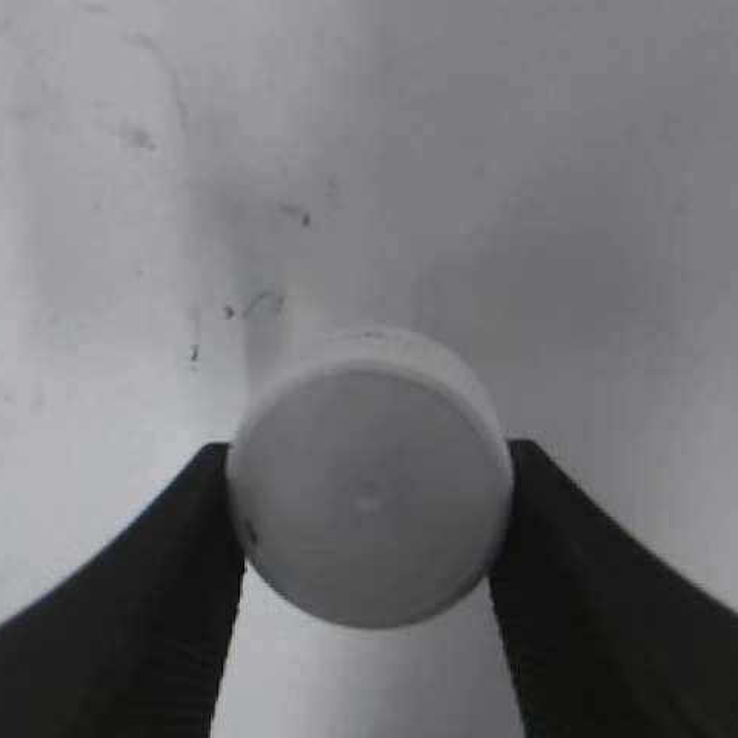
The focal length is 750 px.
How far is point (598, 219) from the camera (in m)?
0.124
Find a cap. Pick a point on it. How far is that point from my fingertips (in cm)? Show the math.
Where the fingertips would meet: pixel (369, 499), depth ≈ 12.1 cm
Cap: pixel (369, 478), depth ≈ 10.3 cm
Forward = object depth - fingertip depth = 10.3 - 12.1 = -1.8 cm
Right of the fingertips ≈ 0.0 cm
Down from the fingertips ≈ -0.7 cm
Distance = √(forward² + right² + down²) = √((-1.8)² + 0.0² + (-0.7)²) = 1.9 cm
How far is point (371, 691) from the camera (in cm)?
16.3
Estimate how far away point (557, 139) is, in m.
0.120
